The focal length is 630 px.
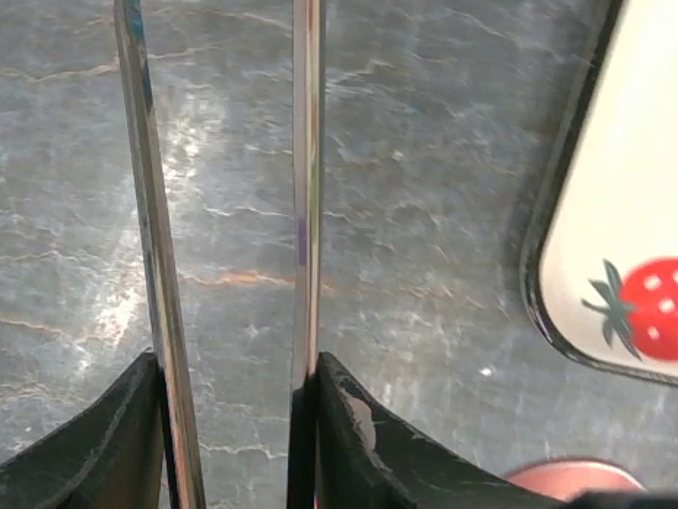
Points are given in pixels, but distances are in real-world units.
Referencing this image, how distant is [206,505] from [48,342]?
11.0 centimetres

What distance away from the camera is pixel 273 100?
26.9cm

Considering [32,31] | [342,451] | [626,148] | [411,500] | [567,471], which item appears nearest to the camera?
[411,500]

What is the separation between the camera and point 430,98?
275 mm

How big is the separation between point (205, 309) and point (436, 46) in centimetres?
14.8

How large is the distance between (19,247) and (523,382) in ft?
0.781

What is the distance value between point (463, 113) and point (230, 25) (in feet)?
0.341

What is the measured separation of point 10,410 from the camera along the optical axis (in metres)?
0.281

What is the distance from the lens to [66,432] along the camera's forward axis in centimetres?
9.1

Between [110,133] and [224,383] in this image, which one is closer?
[110,133]

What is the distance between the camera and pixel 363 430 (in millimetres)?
96

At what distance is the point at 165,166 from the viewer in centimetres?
26.8

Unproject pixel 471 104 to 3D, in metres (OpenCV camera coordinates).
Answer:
(0.053, -0.062, 0.277)

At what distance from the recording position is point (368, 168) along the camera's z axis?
278mm

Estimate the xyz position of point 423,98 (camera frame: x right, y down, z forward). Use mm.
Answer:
(33, -64, 275)

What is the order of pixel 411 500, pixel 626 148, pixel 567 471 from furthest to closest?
pixel 567 471
pixel 626 148
pixel 411 500

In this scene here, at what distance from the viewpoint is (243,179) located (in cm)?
27.3

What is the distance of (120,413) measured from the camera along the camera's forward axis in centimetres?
9.8

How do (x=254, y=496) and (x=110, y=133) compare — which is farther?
(x=254, y=496)

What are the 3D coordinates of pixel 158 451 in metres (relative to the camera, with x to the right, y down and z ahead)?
(-0.035, 0.038, 0.116)

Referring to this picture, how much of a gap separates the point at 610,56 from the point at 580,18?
2.3 cm

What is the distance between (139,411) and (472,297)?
210mm
